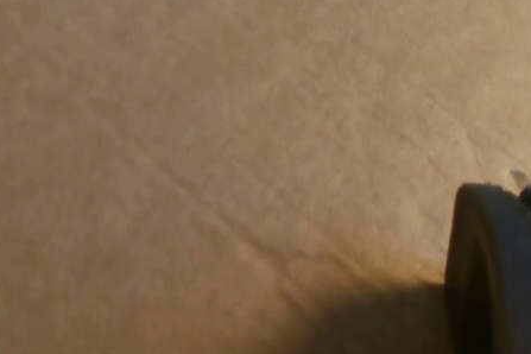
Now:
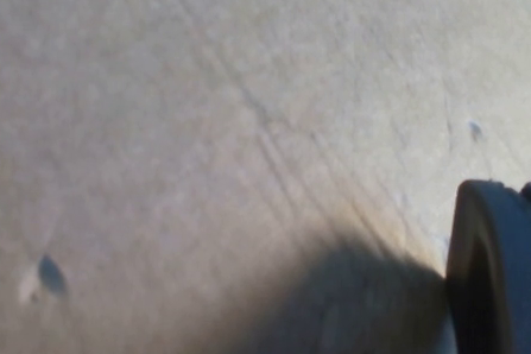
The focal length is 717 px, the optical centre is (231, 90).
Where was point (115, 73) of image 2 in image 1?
[121, 279]
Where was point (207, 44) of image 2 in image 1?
[206, 209]
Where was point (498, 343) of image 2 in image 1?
on the gripper
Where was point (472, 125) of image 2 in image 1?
[513, 173]
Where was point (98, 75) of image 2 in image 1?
[104, 289]
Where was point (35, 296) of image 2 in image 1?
out of view
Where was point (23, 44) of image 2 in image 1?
[28, 289]
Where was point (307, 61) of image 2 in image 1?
[313, 181]
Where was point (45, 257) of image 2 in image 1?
out of view
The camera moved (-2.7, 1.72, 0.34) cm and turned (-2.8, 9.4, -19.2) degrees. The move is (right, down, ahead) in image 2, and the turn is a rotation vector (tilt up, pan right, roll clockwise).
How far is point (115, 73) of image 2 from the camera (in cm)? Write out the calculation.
In image 1: (121, 279)
Lens distortion: small
Corrected for the turn = (121, 279) rotated by (2.8, -9.4, 19.2) degrees = (-53, 182)
Disparity in x = -53 - 115 = -168 px
Pixels from centre = -53 - 231 = -284 px
Depth = (focal length * move right - pixels from centre * move ahead) / disparity = (717 * (-2.7) - (-284) * 0.34) / (-168) = (-1935.9 - (-96.56)) / (-168) = -1839.34 / (-168) = 10.9 cm
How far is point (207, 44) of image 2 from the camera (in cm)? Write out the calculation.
In image 1: (206, 209)
Lens distortion: small
Corrected for the turn = (206, 209) rotated by (2.8, -9.4, 19.2) degrees = (56, 141)
Disparity in x = 56 - 207 = -151 px
Pixels from centre = 56 - 231 = -175 px
Depth = (focal length * move right - pixels from centre * move ahead) / disparity = (717 * (-2.7) - (-175) * 0.34) / (-151) = (-1935.9 - (-59.5)) / (-151) = -1876.4 / (-151) = 12.4 cm
